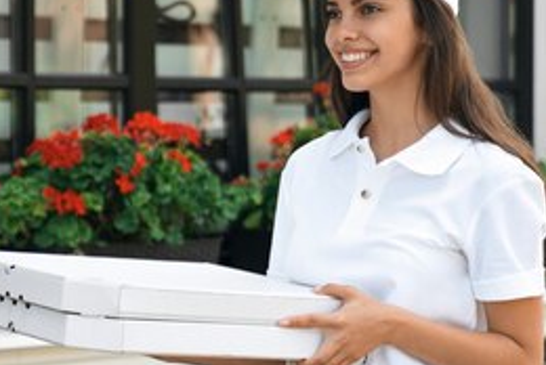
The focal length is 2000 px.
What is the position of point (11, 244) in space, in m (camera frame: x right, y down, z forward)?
(-0.59, 0.14, 4.46)

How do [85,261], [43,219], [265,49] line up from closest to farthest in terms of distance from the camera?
1. [85,261]
2. [43,219]
3. [265,49]

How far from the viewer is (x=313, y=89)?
5267 mm

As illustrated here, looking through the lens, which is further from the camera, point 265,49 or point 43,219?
point 265,49

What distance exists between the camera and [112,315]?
2.30 meters

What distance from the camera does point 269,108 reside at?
5.32 metres

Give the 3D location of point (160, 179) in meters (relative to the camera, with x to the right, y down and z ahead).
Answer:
(-0.25, -0.01, 4.51)

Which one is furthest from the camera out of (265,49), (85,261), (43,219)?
(265,49)

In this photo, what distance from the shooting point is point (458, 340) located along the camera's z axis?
2584 mm

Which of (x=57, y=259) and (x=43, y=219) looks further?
(x=43, y=219)

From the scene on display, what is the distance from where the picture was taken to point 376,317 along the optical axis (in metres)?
2.53

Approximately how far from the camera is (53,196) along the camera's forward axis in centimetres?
441

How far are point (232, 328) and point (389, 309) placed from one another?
0.83ft

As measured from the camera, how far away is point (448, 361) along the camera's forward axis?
2591 mm

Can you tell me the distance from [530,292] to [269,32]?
2824 mm

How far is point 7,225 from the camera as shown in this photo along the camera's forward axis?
437 centimetres

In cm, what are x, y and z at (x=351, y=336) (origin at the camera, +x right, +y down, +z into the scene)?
(10, 19, 250)

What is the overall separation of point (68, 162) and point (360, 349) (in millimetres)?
2052

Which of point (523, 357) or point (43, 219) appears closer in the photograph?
point (523, 357)

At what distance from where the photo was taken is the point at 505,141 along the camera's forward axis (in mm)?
2684

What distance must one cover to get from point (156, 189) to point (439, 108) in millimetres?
1879

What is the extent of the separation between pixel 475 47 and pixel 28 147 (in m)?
1.69

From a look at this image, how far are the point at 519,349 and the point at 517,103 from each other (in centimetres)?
331
